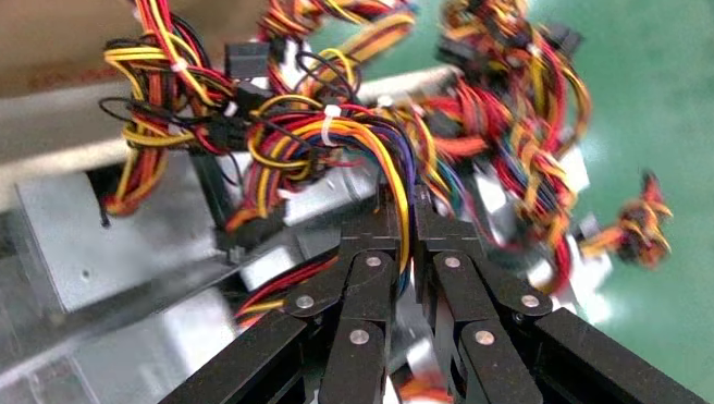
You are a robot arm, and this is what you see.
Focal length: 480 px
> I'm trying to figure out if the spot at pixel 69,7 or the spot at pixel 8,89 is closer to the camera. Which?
the spot at pixel 69,7
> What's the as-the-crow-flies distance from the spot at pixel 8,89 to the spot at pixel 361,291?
464 mm
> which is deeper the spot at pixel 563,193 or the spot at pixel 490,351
the spot at pixel 563,193
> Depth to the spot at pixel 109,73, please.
468 mm
